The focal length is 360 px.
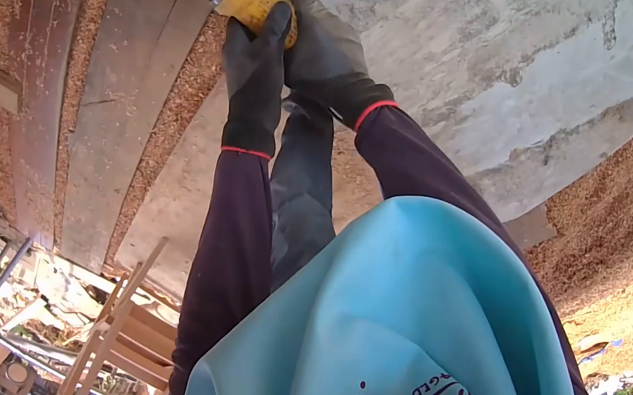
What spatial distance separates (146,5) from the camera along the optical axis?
791mm

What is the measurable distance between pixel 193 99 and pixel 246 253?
32.57 inches

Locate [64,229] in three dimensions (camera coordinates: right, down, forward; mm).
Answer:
(-1369, 191, 1602)

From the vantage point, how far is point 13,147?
1.224m

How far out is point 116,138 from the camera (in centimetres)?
112.7

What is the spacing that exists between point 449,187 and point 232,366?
0.756ft

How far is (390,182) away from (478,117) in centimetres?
28.9

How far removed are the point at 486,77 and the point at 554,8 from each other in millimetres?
161

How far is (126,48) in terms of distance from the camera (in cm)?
88.4

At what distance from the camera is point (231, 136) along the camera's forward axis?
0.356 metres

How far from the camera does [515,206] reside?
63.8 centimetres

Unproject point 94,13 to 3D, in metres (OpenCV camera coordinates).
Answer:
(-0.654, -0.553, 0.813)

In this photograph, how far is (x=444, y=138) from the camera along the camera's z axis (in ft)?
1.851

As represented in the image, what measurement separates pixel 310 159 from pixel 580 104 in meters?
0.522

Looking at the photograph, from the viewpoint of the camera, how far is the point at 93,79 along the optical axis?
3.151 ft

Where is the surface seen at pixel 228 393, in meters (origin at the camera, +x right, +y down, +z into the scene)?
(-0.040, 0.094, 0.149)

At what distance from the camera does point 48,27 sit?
0.807 m
